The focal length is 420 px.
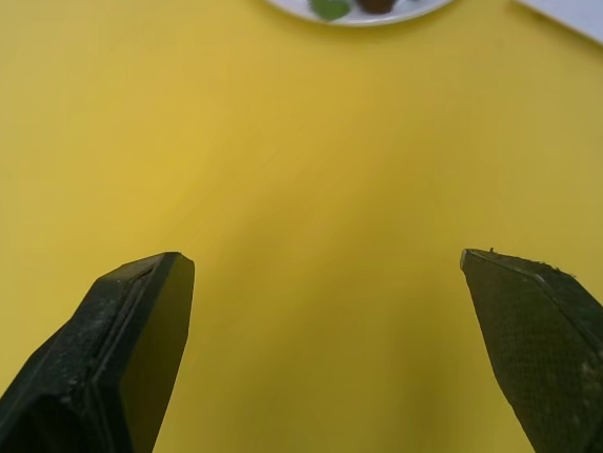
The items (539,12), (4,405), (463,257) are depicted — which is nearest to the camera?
(4,405)

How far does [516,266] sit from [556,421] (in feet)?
0.09

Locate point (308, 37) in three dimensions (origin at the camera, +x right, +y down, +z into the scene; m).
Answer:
(0.003, -0.089, 0.196)

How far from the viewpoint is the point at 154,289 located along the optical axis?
0.239 feet

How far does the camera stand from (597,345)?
6.0 cm

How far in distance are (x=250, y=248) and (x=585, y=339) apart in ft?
0.32

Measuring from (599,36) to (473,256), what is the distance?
0.15 m

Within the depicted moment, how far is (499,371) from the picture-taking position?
0.09 m

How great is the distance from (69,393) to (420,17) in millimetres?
204

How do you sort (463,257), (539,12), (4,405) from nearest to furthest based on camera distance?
(4,405)
(463,257)
(539,12)

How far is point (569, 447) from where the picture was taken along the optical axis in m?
0.06

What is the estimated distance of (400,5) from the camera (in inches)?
7.48

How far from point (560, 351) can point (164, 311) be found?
0.219 ft

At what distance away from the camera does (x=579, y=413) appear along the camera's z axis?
0.06 metres

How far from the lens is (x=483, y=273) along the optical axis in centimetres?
9.3

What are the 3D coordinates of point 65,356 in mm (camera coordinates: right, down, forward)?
(-34, 19, 59)

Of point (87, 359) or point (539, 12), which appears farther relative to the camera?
point (539, 12)

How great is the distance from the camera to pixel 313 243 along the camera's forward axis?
141 millimetres

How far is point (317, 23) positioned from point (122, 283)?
16.9 centimetres

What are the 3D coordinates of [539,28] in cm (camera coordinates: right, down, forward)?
(10.7, -8.9, 18.9)

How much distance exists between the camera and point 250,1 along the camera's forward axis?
20.8cm

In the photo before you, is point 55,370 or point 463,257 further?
point 463,257

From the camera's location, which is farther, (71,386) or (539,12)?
(539,12)
